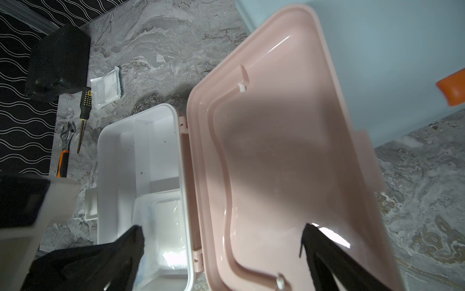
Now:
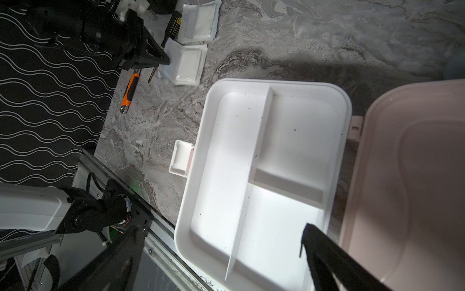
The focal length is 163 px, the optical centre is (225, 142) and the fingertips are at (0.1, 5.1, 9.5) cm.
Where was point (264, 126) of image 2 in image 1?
[145, 148]
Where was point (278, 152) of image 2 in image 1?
[157, 163]
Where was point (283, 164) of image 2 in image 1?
[162, 169]
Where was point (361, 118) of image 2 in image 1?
[183, 117]
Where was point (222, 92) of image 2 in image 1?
[113, 136]
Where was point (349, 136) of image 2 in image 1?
[180, 131]
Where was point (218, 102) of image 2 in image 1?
[115, 144]
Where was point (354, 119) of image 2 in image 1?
[180, 119]
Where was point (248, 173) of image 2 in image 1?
[136, 190]
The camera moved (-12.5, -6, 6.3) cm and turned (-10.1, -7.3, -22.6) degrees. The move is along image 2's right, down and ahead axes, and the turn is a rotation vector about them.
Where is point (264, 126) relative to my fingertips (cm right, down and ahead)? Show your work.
In image 1: (145, 148)
Lens distortion: small
With the camera's turn undone = (145, 148) rotated by (10.1, 7.3, 22.6) degrees = (177, 94)
Shift in x = 177 - 264 = -87 px
Pixels from centre = 177 - 225 = -48 px
Depth = (focal length * move right - pixels from centre * move ahead) / shift = (163 * (-12.5) - (-48) * 6.3) / (-87) = (-2037.5 - (-302.4)) / (-87) = -1735.1 / (-87) = 19.9 cm
Right of the camera ≈ 4.9 cm
Down from the camera ≈ -1.8 cm
From the fingertips = (right, down, depth) - fingertips = (4.9, -1.8, 19.9) - (0.1, 5.1, 9.5) = (4.8, -6.9, 10.4) cm
Would the fingertips close on that exact spot? no
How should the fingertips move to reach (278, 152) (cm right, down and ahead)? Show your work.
In image 1: (157, 163)
Lens distortion: small
With the camera's turn undone = (157, 163) rotated by (10.1, 7.3, 22.6) degrees = (182, 112)
Shift in x = 182 - 278 = -96 px
Pixels from centre = 182 - 225 = -43 px
Depth = (focal length * move right - pixels from centre * move ahead) / shift = (163 * (-12.5) - (-43) * 6.3) / (-96) = (-2037.5 - (-270.9)) / (-96) = -1766.6 / (-96) = 18.4 cm
Right of the camera = (x - centre x) * depth / focal length = (278 - 225) * 18.4 / 163 = 6.0 cm
Down from the camera = (y - centre y) * depth / focal length = (152 - 142) * 18.4 / 163 = 1.1 cm
From the fingertips = (right, down, depth) - fingertips = (6.0, 1.1, 18.4) - (0.1, 5.1, 9.5) = (5.9, -4.0, 8.9) cm
Would the fingertips close on that exact spot? no
